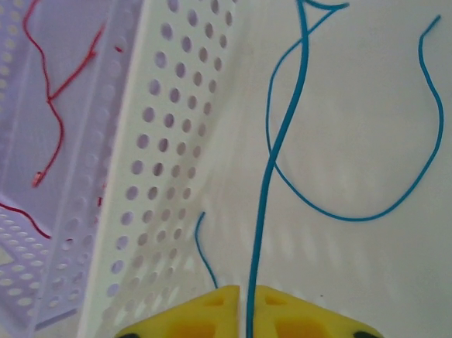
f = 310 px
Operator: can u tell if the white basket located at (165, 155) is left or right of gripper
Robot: left
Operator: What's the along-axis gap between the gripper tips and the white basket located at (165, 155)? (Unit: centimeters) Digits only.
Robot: 10.7
